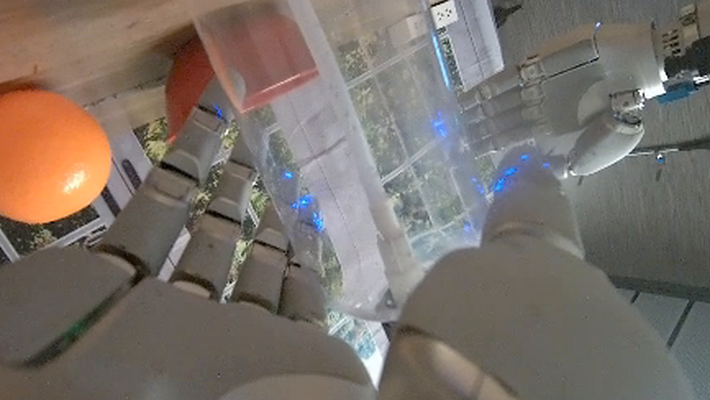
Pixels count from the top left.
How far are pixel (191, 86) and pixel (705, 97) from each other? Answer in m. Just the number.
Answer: 1.945
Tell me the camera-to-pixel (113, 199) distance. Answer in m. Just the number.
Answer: 0.531
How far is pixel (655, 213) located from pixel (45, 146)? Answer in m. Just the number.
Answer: 2.220
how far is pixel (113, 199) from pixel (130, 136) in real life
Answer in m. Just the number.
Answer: 0.095
